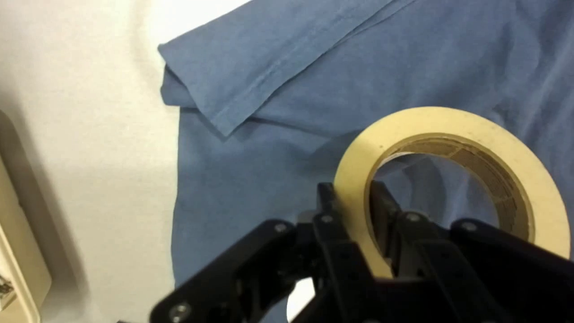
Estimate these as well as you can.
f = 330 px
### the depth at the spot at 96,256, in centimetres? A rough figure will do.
That's 33 cm.

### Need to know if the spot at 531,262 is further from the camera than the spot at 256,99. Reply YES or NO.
NO

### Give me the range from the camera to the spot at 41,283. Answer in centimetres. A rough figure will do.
It's about 31 cm away.

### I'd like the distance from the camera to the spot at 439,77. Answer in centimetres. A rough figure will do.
Close to 25 cm.

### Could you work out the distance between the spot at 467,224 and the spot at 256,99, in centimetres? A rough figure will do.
About 16 cm apart.

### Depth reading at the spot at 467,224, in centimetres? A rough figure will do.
12 cm, roughly.

